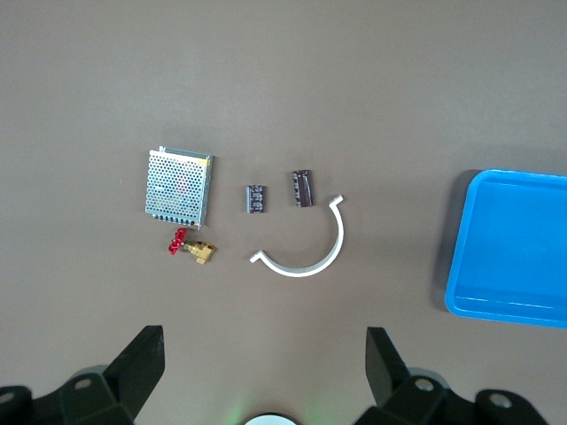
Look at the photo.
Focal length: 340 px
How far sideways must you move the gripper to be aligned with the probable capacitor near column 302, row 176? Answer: For the probable capacitor near column 302, row 176: 0.037 meters right.
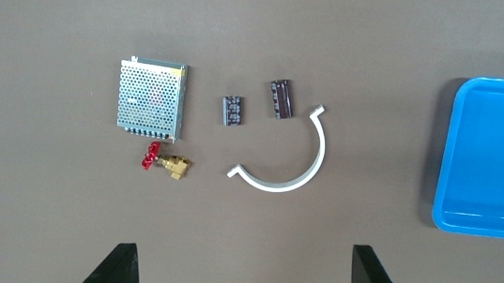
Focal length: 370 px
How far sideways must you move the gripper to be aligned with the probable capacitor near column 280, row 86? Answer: For the probable capacitor near column 280, row 86: 0.030 meters right.
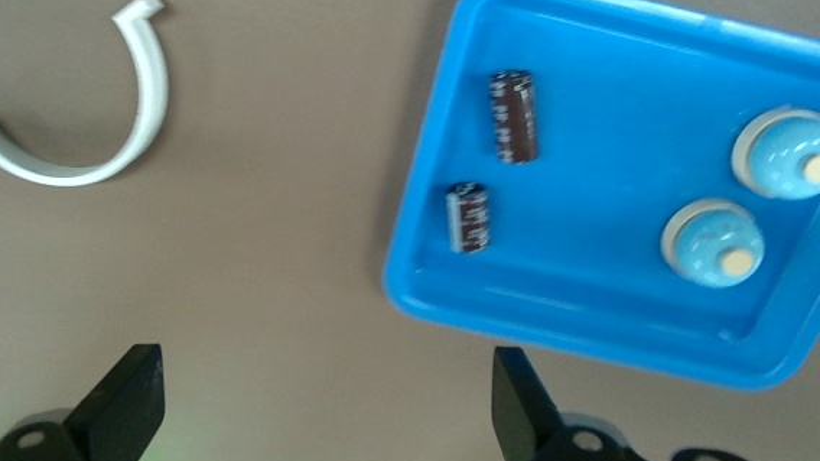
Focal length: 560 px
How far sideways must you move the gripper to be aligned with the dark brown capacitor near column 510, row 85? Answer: For the dark brown capacitor near column 510, row 85: 0.109 meters right.
